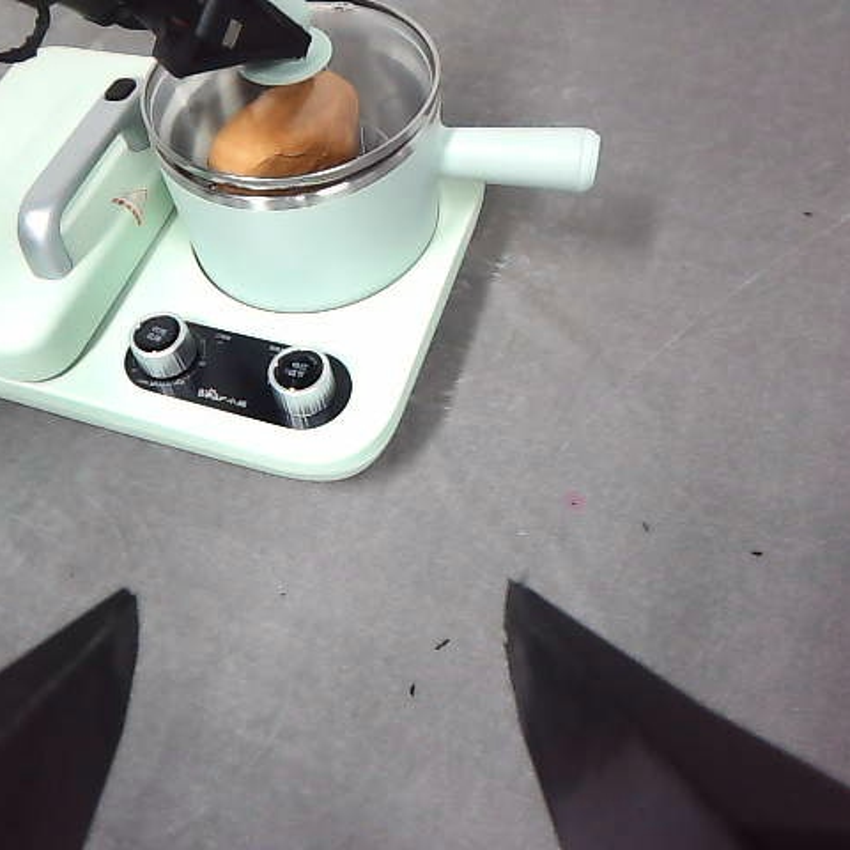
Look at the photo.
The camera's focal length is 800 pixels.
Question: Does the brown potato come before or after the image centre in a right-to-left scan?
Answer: After

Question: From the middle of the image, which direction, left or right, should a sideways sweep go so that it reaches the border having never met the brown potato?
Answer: Right

